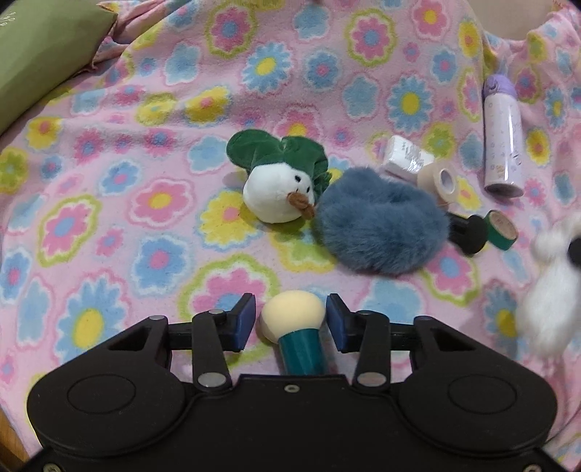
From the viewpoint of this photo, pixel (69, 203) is 7.5 inches away.
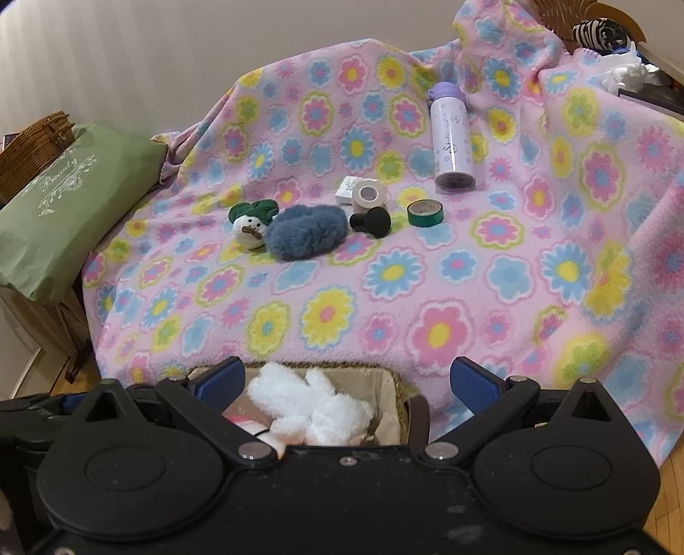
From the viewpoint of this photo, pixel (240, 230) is 16.9 inches away.
